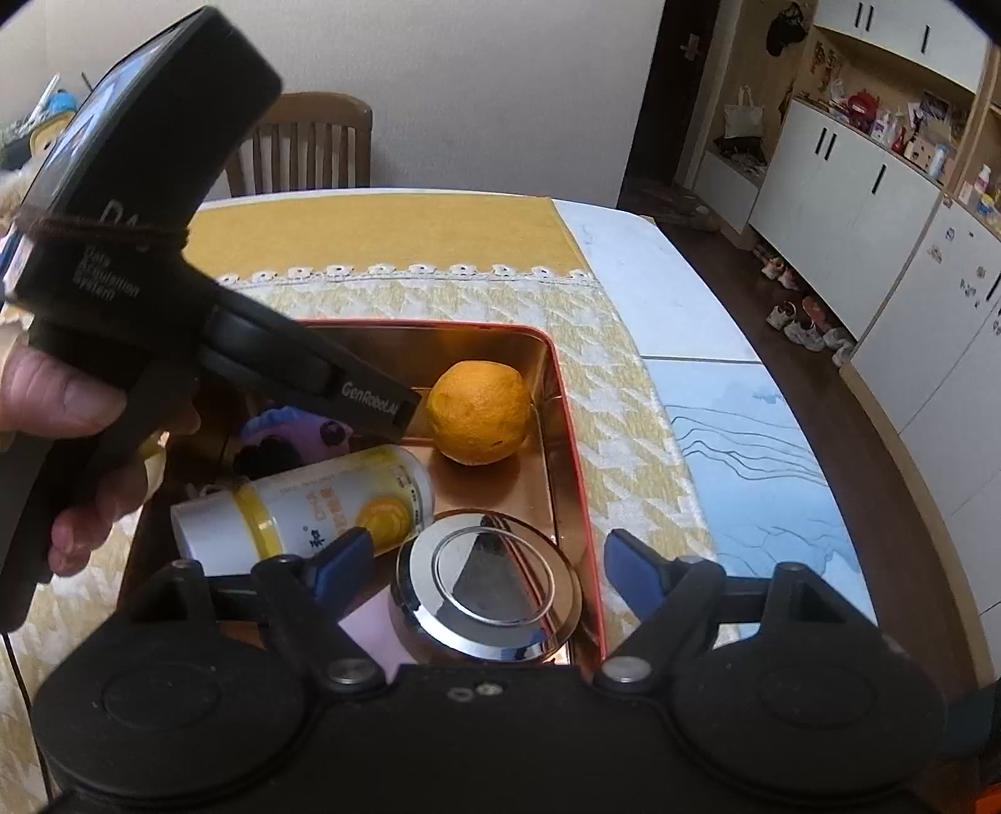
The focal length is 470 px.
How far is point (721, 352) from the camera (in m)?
0.36
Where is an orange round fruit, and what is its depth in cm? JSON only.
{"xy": [481, 402], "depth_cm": 21.7}
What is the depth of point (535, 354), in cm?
24.7
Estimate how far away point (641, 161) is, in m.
2.54
